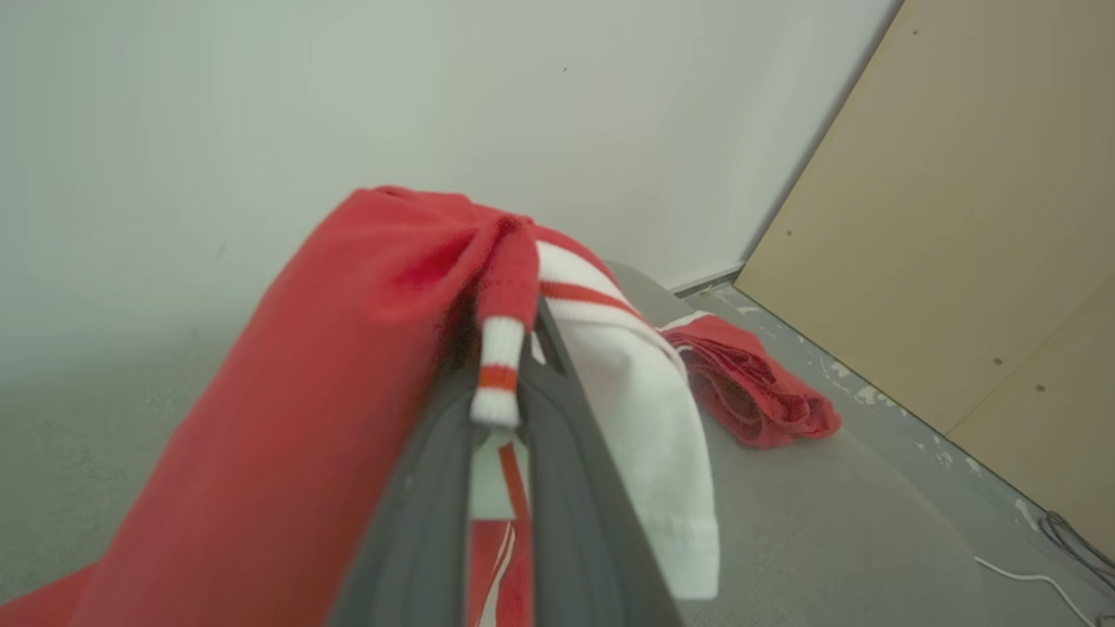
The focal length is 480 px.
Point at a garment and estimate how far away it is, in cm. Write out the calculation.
Pixel: (750, 393)
Endpoints: (716, 418), (769, 358)
Size in pixels = √((769 - 716)² + (418 - 358)²) = 80 px
Real size ≈ 7.4 cm
Depth = focal length · real size / size in pixels = 480 · 7.4 / 80 = 44.4 cm
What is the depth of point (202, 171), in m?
0.412
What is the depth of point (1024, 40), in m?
0.840
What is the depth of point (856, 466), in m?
0.459
